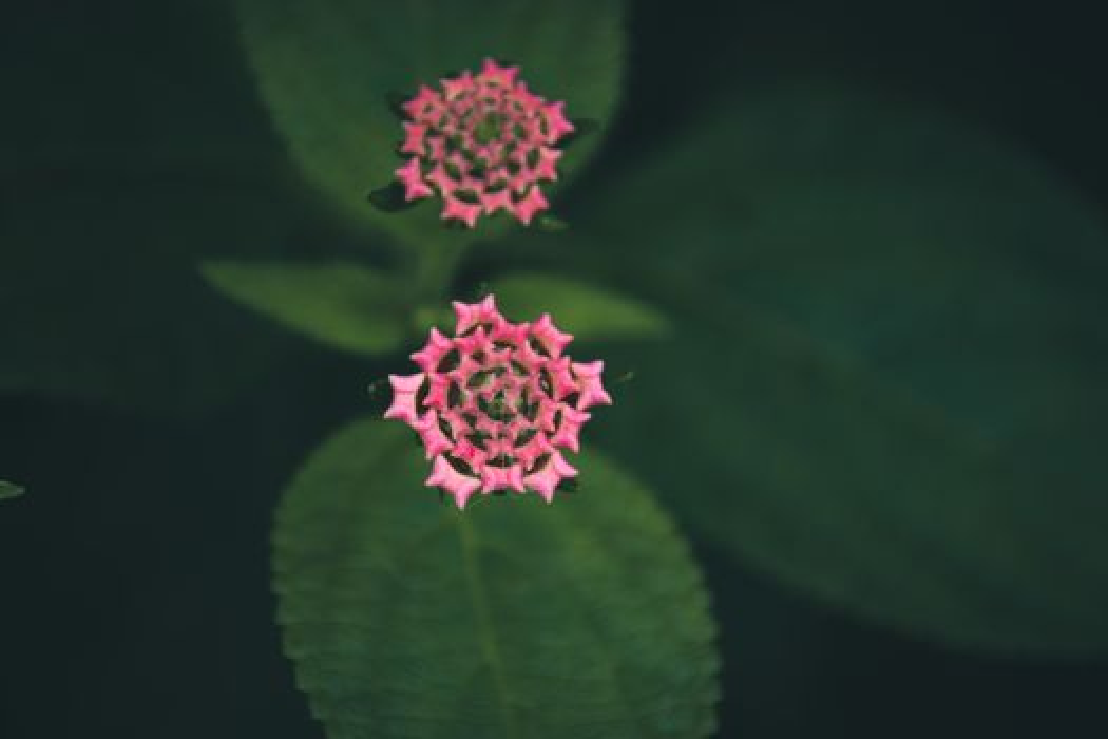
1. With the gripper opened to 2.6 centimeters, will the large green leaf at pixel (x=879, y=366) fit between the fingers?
No.
